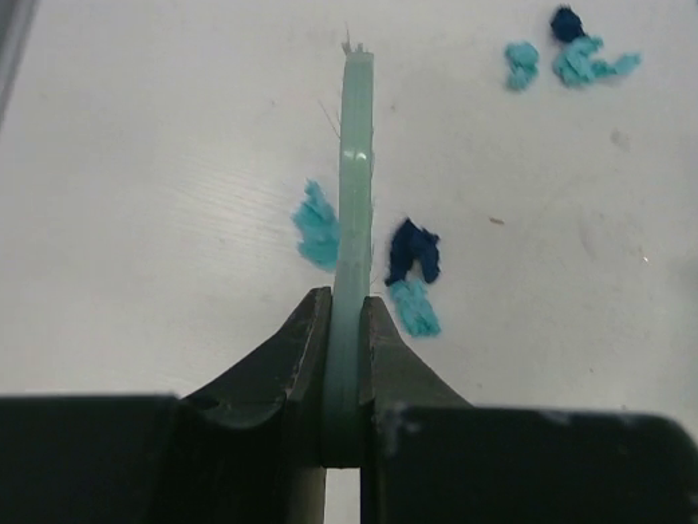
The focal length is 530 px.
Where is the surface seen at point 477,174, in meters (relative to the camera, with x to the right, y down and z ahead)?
(0.104, -0.071, 0.422)

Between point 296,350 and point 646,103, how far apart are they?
17.82 inches

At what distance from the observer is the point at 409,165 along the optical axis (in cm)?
41.9

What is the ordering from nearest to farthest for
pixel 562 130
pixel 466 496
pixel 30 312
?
pixel 466 496, pixel 30 312, pixel 562 130

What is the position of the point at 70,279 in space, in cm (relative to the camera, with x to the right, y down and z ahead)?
(-20.9, 1.3, 40.0)

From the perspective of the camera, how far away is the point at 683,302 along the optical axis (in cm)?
43.1

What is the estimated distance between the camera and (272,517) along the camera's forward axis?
6.2cm

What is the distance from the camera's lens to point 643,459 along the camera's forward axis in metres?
0.03

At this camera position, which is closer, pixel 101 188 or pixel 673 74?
pixel 101 188

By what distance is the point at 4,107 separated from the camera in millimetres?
401

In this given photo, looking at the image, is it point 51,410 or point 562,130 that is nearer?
point 51,410

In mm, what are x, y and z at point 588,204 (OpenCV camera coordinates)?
(199, -48, 428)

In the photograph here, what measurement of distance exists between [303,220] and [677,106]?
33.4 cm

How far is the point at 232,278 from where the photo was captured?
408 millimetres

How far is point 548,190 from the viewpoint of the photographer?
42.6cm

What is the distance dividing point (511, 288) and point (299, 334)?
347 millimetres

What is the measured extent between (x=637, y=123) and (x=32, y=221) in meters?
0.49

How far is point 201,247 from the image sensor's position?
0.41 metres

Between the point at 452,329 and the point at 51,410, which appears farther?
the point at 452,329

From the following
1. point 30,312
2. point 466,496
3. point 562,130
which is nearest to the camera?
point 466,496

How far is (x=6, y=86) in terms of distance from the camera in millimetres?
402

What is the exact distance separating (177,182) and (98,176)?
0.195 feet

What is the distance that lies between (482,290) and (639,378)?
151mm
